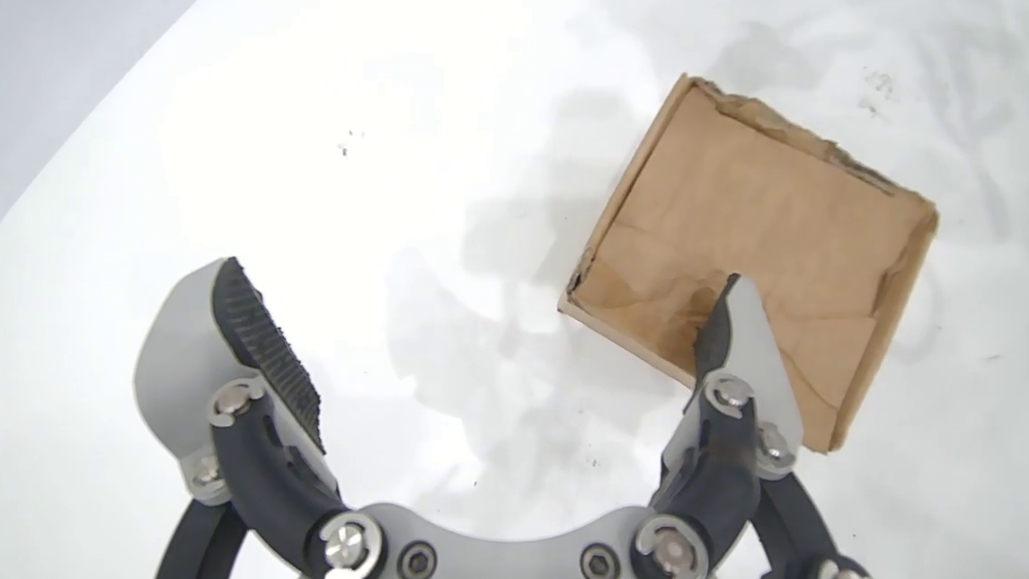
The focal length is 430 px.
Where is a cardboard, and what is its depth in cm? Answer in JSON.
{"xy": [726, 189], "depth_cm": 12.4}
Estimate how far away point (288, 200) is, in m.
0.214
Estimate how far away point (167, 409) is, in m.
0.070
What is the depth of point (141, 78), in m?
0.228
